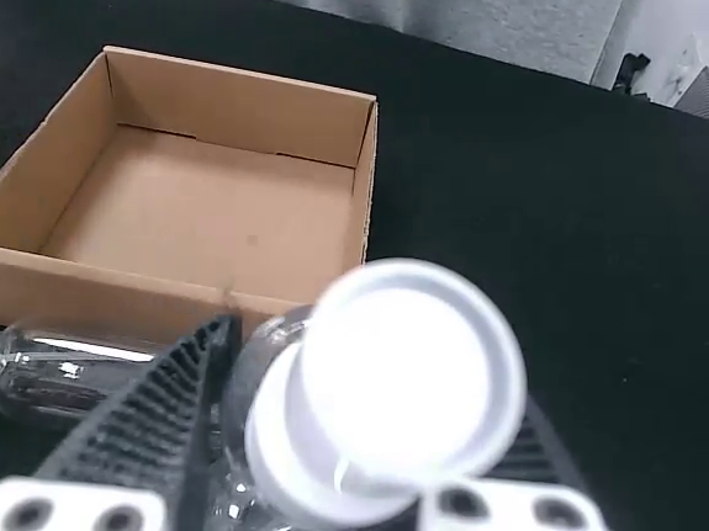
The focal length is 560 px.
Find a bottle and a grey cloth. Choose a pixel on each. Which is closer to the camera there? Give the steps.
Bottle: pixel (45, 376), depth ≈ 20.7 cm
Grey cloth: pixel (534, 4), depth ≈ 40.5 cm
Comparison: 20.7 < 40.5
Closer: bottle
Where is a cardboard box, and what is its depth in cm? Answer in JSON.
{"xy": [181, 189], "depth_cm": 30.6}
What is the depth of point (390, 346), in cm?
7.4
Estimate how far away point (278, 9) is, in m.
0.441
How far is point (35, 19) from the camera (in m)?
0.402
